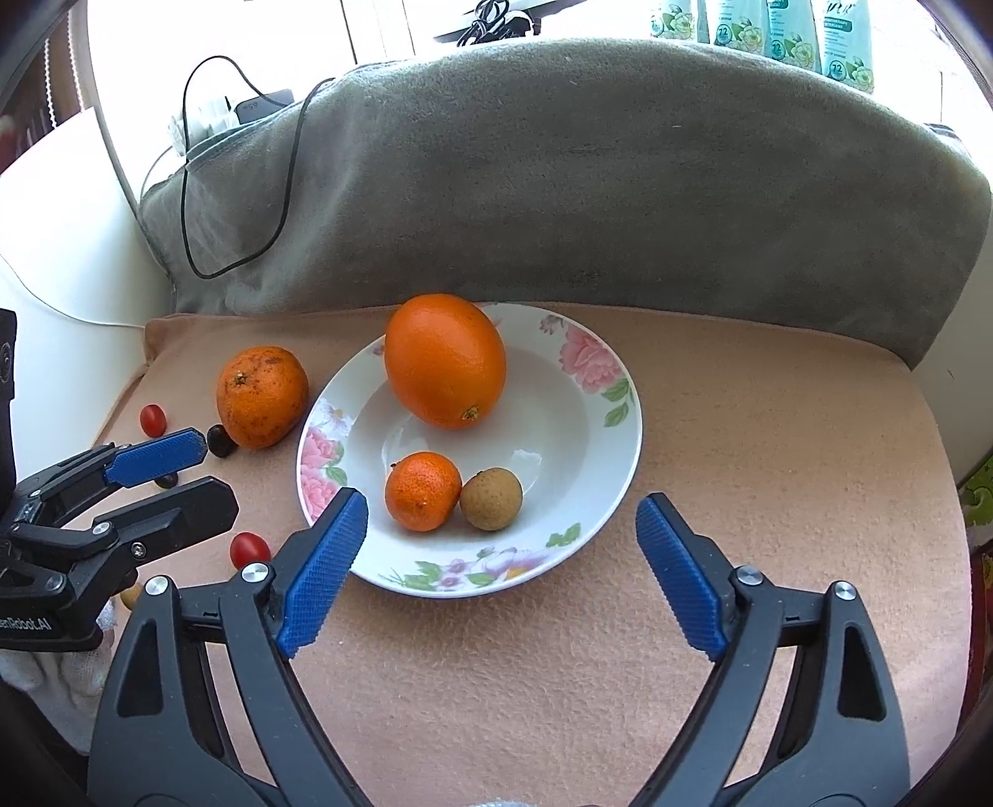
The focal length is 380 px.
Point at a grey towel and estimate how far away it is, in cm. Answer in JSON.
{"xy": [615, 172], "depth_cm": 17.1}
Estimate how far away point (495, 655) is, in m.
0.133
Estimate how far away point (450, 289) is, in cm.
26.3
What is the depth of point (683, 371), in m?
0.211
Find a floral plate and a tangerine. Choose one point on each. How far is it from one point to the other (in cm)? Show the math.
Floral plate: at (563, 427), depth ≈ 19.4 cm
Tangerine: at (442, 348), depth ≈ 17.7 cm
Difference in the image plane ≈ 7.1 cm
Depth difference = 19.4 - 17.7 = 1.7 cm
Total distance = sqrt(difference in the image plane^2 + depth difference^2) = sqrt(7.1^2 + 1.7^2) = 7.3 cm
